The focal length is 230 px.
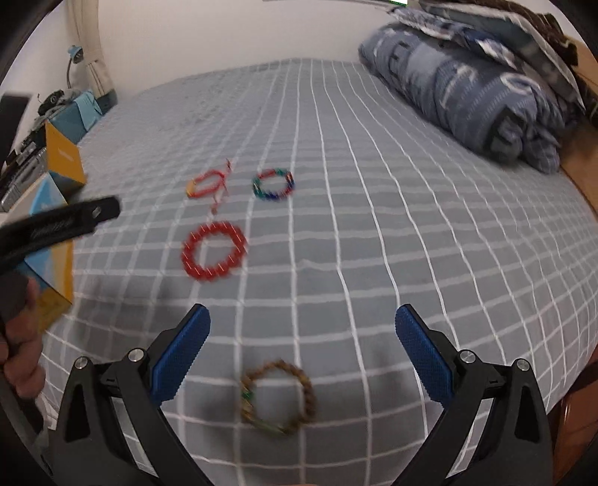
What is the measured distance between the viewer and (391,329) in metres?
0.181

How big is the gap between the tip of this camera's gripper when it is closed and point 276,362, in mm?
72

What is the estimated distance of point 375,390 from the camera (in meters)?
0.146

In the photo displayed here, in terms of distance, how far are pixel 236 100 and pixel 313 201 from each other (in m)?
0.618

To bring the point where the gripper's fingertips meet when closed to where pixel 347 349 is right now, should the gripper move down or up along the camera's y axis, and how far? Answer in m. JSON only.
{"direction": "down", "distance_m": 0.050}

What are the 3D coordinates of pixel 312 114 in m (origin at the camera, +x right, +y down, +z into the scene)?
(0.018, -0.329, 0.524)

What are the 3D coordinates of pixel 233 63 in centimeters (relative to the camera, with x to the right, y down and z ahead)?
(-35.9, -89.9, 84.9)

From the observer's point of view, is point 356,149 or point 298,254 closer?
point 298,254

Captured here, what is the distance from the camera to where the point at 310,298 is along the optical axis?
203mm

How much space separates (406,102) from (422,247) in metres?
0.672

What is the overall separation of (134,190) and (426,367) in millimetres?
462

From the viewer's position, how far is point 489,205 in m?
0.267

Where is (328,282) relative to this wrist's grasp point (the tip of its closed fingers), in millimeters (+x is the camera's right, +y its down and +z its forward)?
(20, 0, 84)

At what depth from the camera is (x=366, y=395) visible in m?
0.144

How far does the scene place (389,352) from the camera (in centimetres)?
16.7

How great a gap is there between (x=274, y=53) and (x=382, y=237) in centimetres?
111.5

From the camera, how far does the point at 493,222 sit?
0.247 m

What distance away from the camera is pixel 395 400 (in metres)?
0.139

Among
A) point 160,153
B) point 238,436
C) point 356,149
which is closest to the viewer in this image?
point 238,436

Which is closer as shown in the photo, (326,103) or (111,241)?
(111,241)

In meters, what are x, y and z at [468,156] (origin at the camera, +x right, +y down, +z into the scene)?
(0.360, -0.192, 0.387)

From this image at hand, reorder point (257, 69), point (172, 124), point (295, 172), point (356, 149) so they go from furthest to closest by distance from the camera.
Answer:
point (257, 69) > point (172, 124) > point (356, 149) > point (295, 172)

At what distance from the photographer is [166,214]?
10.82 inches

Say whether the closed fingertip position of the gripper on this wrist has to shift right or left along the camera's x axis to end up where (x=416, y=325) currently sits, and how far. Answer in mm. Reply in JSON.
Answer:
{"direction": "right", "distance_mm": 48}

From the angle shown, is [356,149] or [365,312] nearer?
[365,312]

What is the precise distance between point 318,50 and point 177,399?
128.5cm

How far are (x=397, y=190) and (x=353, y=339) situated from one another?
213mm
